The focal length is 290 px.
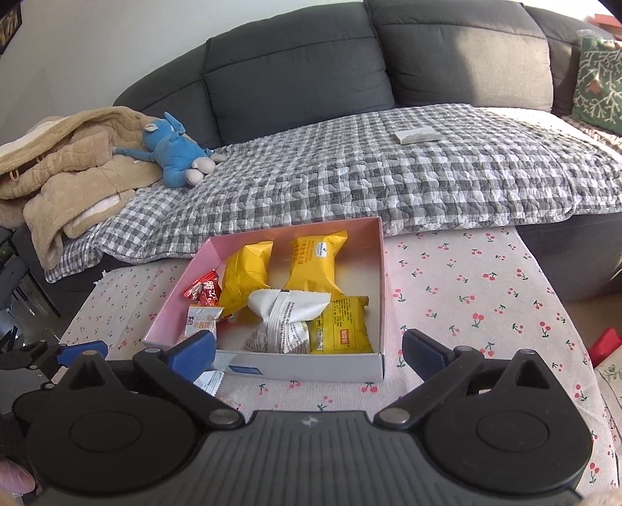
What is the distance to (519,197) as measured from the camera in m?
0.317

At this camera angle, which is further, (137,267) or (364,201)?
(137,267)

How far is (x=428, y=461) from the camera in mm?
41

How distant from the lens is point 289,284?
29.3 cm

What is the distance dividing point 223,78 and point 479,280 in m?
0.919

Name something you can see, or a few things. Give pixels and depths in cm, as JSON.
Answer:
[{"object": "white outer wall", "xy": [311, 370], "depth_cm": 23.1}, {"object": "white-grey pack", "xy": [286, 319], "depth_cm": 24.1}]

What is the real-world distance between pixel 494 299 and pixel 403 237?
6.01 inches

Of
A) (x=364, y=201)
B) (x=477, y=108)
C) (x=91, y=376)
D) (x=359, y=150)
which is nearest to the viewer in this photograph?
(x=91, y=376)

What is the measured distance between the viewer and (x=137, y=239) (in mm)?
545

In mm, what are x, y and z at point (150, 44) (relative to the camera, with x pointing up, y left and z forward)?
(978, 702, 858)

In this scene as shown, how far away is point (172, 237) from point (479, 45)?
0.952m

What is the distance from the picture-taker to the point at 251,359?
236 millimetres

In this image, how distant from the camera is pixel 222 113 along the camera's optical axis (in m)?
0.821

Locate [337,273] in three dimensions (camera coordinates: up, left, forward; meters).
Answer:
(-0.011, -0.036, 0.351)

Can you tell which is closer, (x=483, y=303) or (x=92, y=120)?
(x=483, y=303)

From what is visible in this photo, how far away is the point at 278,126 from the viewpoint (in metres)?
0.793

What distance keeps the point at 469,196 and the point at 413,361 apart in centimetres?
31.6

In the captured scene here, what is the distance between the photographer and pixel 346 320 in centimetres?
25.7
